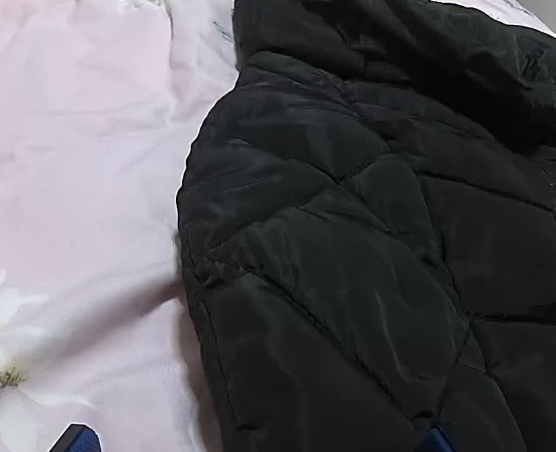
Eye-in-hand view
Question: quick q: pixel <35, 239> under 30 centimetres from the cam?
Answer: Yes.

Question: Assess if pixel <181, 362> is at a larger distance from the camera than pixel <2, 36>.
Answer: No.

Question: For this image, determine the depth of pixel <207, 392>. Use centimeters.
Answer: 14.7 centimetres.

